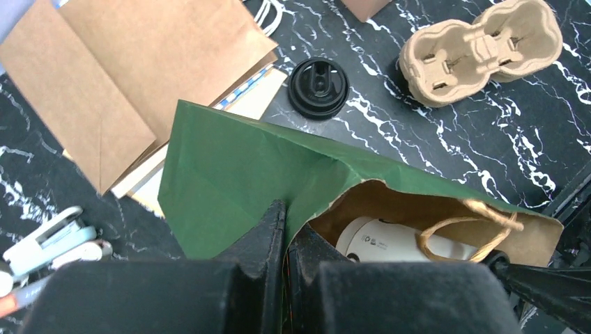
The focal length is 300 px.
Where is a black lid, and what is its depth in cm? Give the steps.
Position in the image: (318, 81)
Edge pixels: (311, 118), (324, 58)
Apparent span = sqrt((324 - 311)^2 + (118 - 58)^2) = 61 px
Real span ≈ 8.6 cm
Distance from the camera = focal length * real span / apparent span = 300 * 8.6 / 61 = 42.3 cm
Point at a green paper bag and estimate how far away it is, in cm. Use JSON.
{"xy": [242, 161], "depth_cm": 15.7}
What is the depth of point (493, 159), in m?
0.458
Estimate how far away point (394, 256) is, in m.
0.204
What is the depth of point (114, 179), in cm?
38.6
